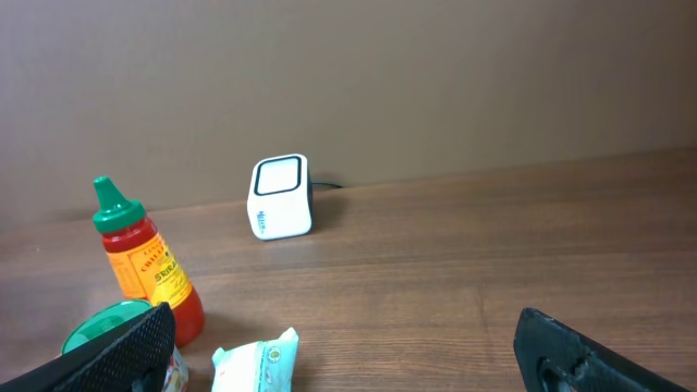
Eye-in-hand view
measured depth of the green cap @ (122,211) - 30.3 centimetres
TCP lateral offset to the green cap @ (122,211) - 19.4 centimetres to the left
the green lid @ (126,309) sideways correction - 18.3 centimetres to the left
